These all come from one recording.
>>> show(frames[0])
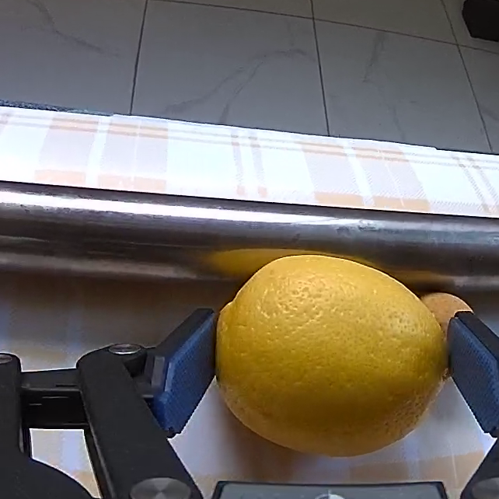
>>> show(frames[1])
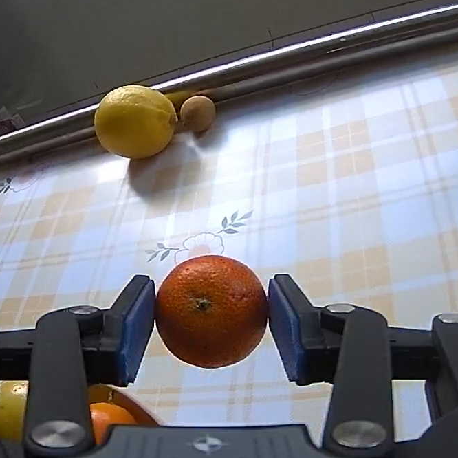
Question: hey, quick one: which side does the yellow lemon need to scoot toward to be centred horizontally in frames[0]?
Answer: Left

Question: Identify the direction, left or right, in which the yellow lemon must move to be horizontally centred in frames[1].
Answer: Right

